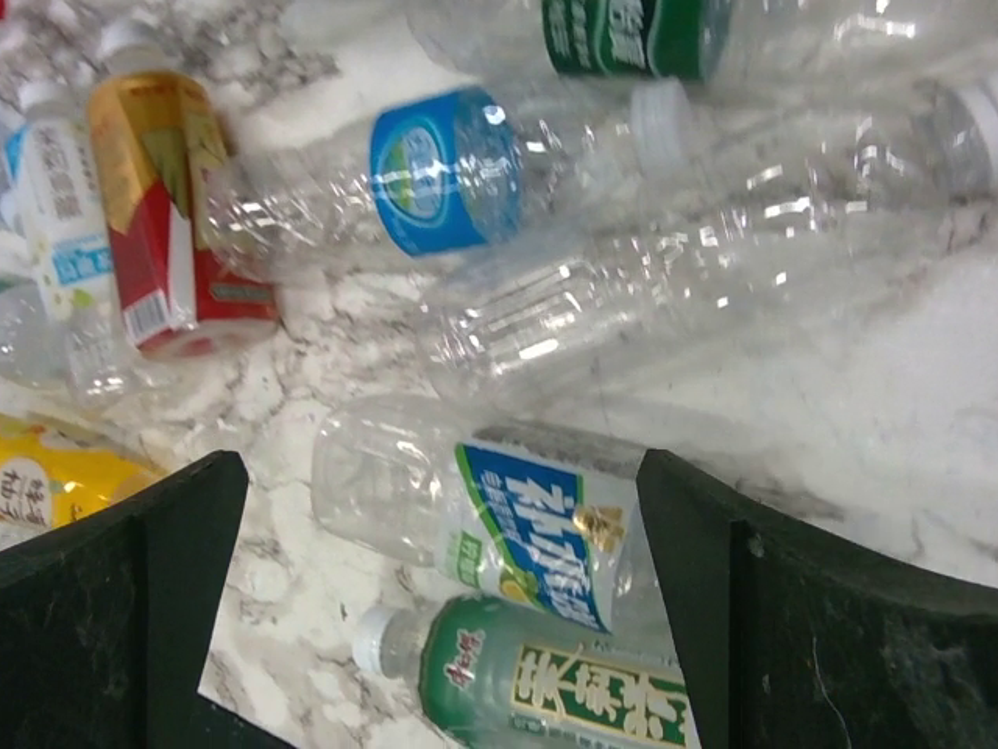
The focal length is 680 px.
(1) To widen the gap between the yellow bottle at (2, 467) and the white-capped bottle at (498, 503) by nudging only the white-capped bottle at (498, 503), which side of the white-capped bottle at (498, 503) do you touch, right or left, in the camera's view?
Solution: Left.
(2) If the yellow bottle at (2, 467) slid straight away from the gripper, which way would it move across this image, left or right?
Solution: Left.
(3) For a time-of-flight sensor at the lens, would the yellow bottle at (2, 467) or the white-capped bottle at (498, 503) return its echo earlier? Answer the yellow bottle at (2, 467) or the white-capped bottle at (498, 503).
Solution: The white-capped bottle.
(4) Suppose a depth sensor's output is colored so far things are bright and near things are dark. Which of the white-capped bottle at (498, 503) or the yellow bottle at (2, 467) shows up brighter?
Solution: The yellow bottle.
